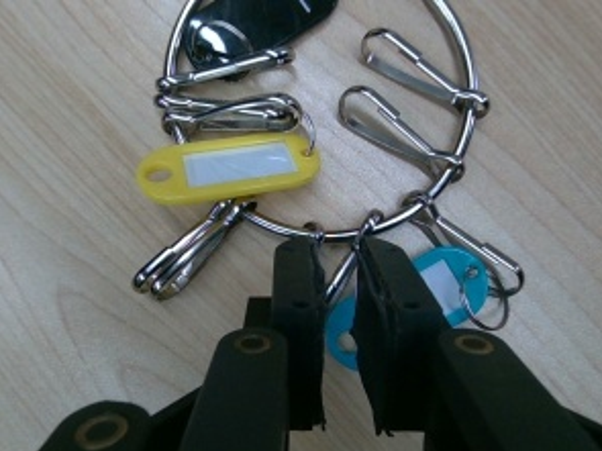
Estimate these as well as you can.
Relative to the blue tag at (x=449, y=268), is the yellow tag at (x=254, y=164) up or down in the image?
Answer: Up.
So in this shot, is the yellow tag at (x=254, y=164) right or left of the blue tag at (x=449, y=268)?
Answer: Left.
